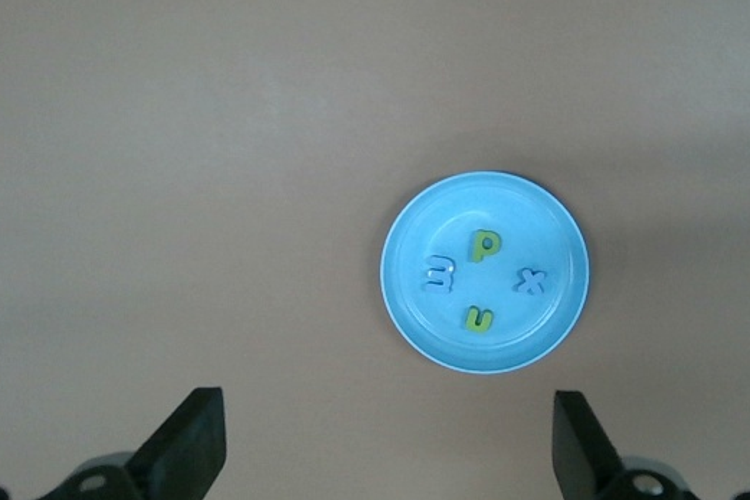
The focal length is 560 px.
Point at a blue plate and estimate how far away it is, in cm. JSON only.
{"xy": [484, 261], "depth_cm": 55.8}
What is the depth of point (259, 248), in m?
0.57
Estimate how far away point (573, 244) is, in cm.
53.6
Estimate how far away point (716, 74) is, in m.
0.53
